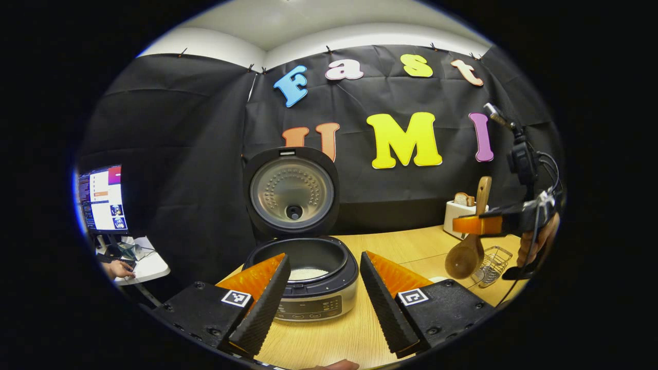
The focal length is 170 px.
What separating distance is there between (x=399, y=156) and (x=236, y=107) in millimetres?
970

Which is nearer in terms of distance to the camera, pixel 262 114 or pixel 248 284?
pixel 248 284

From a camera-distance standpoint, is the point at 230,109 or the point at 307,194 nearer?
the point at 307,194

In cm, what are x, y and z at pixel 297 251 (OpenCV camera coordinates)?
(-7.2, 17.7, 35.9)

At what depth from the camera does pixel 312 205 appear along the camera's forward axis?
1.217 feet

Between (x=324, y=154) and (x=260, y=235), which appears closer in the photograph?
(x=324, y=154)

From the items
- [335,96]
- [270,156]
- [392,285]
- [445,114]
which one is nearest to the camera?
[392,285]

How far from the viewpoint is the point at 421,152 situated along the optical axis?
62.3 centimetres

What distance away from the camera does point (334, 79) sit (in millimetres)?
722

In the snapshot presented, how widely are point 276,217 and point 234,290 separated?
0.980 feet

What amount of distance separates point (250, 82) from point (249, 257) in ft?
3.893

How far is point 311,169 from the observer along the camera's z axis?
0.331m

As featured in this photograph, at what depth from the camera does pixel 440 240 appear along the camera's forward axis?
0.510m

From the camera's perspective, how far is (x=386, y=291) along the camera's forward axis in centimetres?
7.3

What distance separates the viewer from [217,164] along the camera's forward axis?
0.717m

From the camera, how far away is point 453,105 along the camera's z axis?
540mm

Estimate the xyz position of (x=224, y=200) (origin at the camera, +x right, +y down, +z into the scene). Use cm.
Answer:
(-55.2, 8.6, 74.1)

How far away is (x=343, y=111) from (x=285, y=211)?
647 mm

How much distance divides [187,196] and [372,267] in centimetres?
88.0

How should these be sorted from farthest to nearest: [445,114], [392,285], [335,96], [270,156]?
[335,96], [445,114], [270,156], [392,285]

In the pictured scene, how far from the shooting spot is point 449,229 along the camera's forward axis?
545 millimetres

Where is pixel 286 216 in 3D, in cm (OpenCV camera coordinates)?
(-9.7, 8.0, 36.5)

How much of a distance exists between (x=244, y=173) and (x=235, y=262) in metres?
0.771
